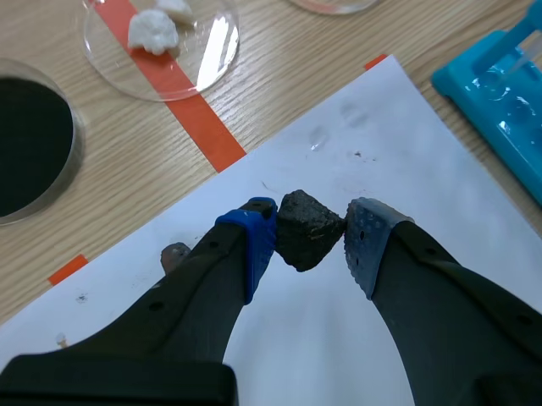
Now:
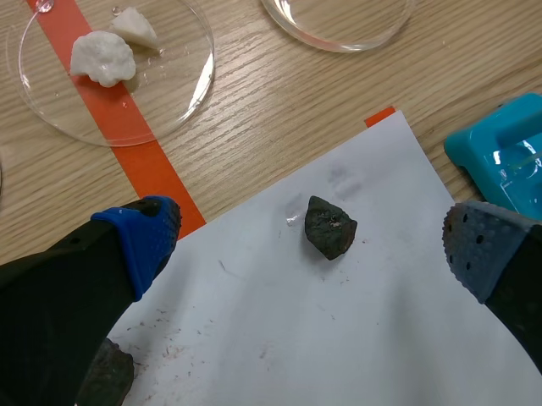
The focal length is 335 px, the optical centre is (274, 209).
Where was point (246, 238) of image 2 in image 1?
[280, 163]
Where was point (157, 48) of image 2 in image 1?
[191, 23]
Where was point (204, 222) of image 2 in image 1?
[245, 153]
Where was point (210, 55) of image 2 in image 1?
[235, 24]
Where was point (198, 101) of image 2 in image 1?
[229, 61]
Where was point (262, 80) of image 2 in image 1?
[278, 41]
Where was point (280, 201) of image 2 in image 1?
[304, 133]
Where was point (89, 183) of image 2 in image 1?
[151, 130]
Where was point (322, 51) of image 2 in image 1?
[322, 14]
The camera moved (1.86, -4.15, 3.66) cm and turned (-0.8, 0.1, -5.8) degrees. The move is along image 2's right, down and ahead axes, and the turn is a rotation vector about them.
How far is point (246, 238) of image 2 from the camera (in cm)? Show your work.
Match in image 1: (280, 163)
Lens distortion: small
Corrected for the turn = (280, 163) rotated by (0.8, -0.1, 5.8) degrees = (284, 159)
Shift in y = 159 − 238 = -79 px
Pixels from centre = 159 − 209 = -50 px
Depth = (focal length × move down − pixels from centre × move ahead) / shift = (335 × (-4.15) − (-50) × 3.66) / (-79) = (-1390.25 − (-183)) / (-79) = -1207.25 / (-79) = 15.3 cm
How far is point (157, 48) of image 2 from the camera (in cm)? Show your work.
Match in image 1: (191, 23)
Lens distortion: small
Corrected for the turn = (191, 23) rotated by (0.8, -0.1, 5.8) degrees = (209, 9)
Shift in x = 209 − 157 = 52 px
Pixels from centre = 209 − 274 = -65 px
Depth = (focal length × move right − pixels from centre × move ahead) / shift = (335 × 1.86 − (-65) × 3.66) / 52 = (623.1 − (-237.9)) / 52 = 861 / 52 = 16.6 cm
